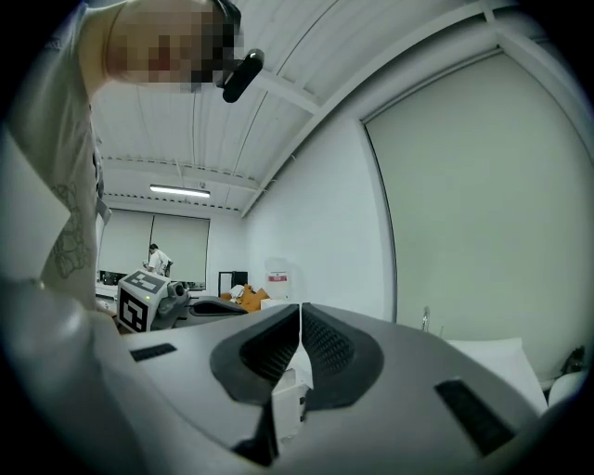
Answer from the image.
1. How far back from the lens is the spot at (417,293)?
67.2 cm.
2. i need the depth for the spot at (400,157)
82.4 cm.
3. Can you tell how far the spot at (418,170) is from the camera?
72.0 cm.
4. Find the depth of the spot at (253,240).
325.5 cm.
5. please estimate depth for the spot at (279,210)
212.7 cm.
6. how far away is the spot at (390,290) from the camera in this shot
76.9 cm.
